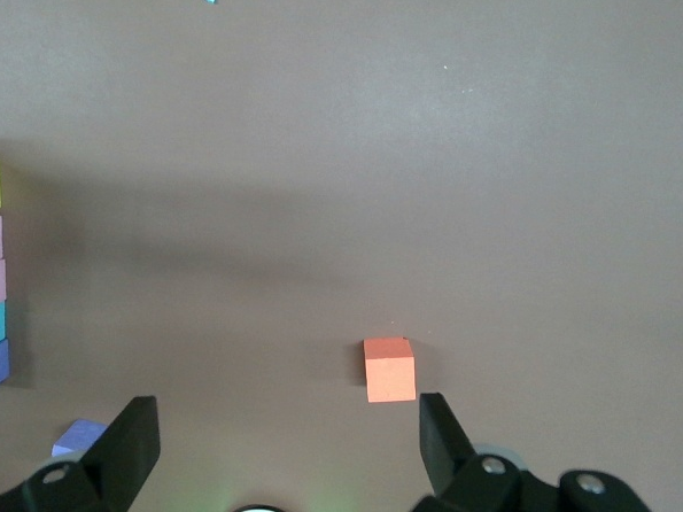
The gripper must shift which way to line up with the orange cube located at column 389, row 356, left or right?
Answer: It's right for the orange cube located at column 389, row 356.
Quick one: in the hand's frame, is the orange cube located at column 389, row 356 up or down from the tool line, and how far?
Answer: Move the gripper 5.2 inches down.
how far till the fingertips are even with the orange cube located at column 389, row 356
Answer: Close to 14.9 inches.
